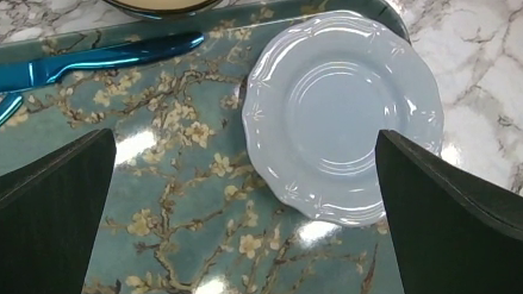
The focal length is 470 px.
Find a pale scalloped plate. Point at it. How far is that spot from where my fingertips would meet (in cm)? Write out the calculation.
Where the fingertips would meet: pixel (244, 140), depth ≈ 14.9 cm
Pale scalloped plate: pixel (336, 79), depth ≈ 34.1 cm
Forward = object depth - fingertip depth = 34.1 - 14.9 = 19.2 cm
Right of the fingertips ≈ 5.9 cm
Down from the fingertips ≈ -2.1 cm
Distance = √(forward² + right² + down²) = √(19.2² + 5.9² + (-2.1)²) = 20.2 cm
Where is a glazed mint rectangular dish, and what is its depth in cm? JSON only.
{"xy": [209, 271], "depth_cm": 31.2}
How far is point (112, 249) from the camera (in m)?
0.303
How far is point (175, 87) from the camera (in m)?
0.328
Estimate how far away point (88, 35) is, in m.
0.311
